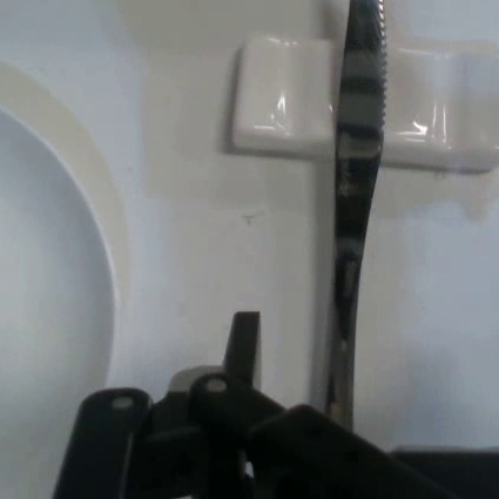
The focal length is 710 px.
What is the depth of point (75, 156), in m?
0.279
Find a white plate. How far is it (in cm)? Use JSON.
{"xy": [0, 287], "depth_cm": 27.0}
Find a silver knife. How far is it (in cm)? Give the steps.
Pixel: (358, 112)
Opposite edges: (334, 180), (374, 183)
Apparent span = √((374 - 334)² + (183 - 180)²) = 40 px
Actual span ≈ 1.5 cm
Depth = focal length · actual span / apparent span = 710 · 1.5 / 40 = 26.6 cm
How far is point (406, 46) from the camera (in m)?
0.274
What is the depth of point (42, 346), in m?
0.266
